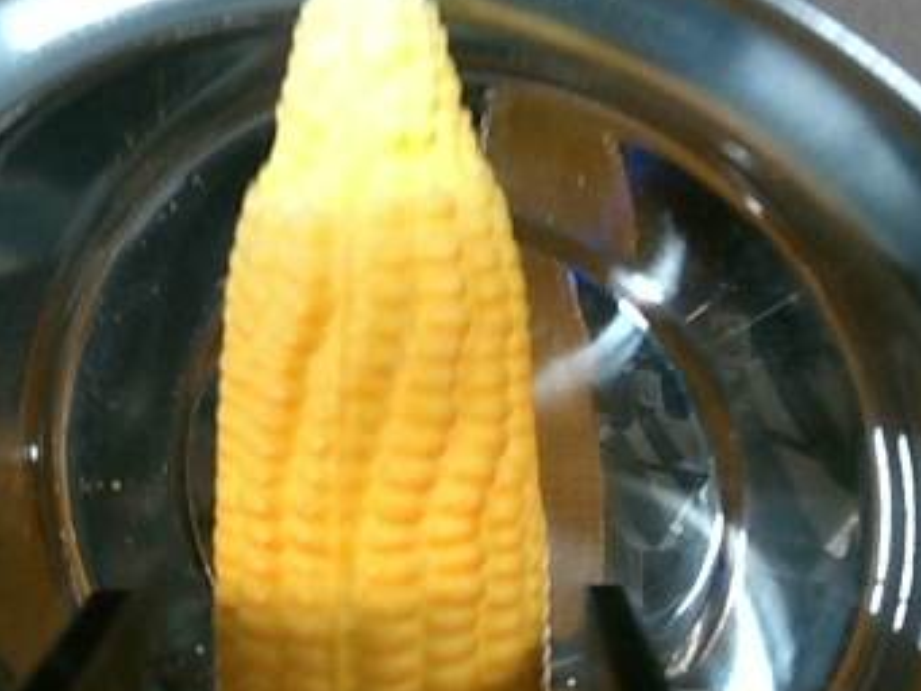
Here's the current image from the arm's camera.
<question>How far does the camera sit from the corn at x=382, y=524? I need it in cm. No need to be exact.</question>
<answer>14 centimetres</answer>
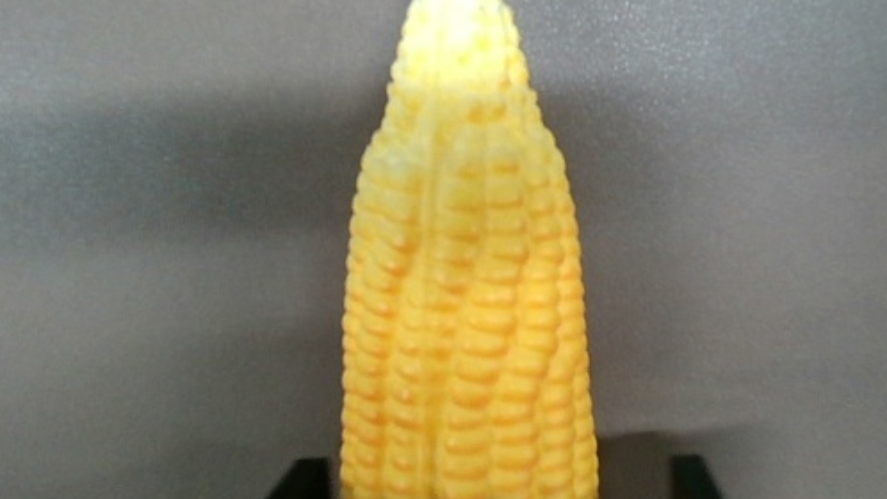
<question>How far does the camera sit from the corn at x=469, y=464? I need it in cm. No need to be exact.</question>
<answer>12 centimetres</answer>
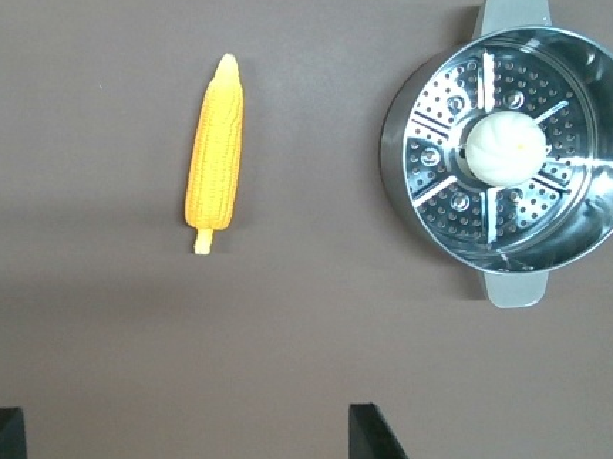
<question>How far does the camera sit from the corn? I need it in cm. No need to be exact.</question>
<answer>55 centimetres</answer>
